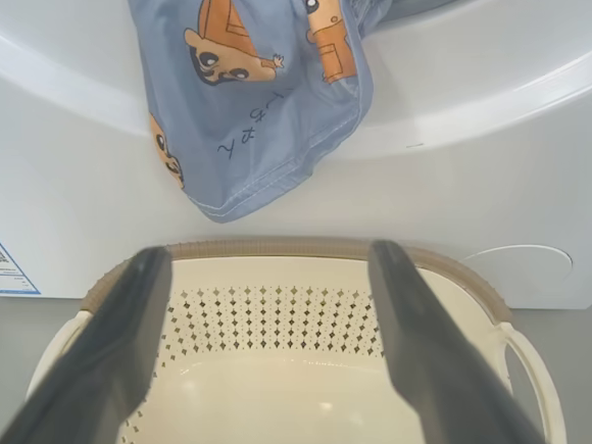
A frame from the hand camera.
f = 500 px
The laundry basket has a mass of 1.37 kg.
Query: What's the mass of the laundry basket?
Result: The laundry basket's mass is 1.37 kg.
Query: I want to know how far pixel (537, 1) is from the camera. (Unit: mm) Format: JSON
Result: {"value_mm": 210}
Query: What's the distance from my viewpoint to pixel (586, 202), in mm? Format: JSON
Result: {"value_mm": 288}
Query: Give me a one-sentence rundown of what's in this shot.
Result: A blue cloth with cartoon figures hangs down the front of a white appliance, above a cream basket with a brown rim, with two dark gripper fingers in the foreground.
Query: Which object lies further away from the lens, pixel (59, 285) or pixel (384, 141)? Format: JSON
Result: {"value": "pixel (59, 285)"}
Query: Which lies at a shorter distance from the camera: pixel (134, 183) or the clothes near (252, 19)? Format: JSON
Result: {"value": "clothes near (252, 19)"}
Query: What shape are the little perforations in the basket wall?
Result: Small diamonds
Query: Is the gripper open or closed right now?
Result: It's open, with a wide gap between the fingers.
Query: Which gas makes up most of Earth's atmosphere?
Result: Nitrogen
